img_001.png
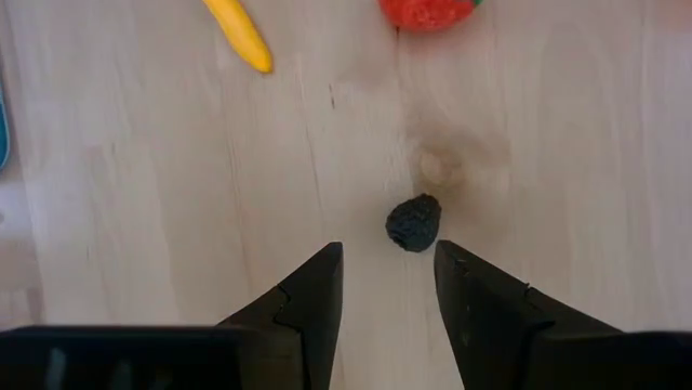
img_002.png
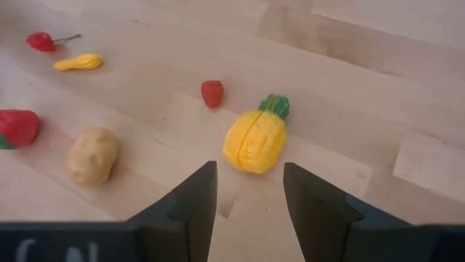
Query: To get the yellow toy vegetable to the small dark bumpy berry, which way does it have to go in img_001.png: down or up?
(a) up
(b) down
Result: (b)
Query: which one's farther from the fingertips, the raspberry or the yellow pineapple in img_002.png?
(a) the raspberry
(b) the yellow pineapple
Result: (a)
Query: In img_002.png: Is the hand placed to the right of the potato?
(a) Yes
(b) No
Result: (a)
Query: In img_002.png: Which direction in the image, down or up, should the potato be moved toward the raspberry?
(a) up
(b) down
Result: (a)
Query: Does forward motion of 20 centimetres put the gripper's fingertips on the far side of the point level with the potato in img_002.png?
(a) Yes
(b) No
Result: (a)
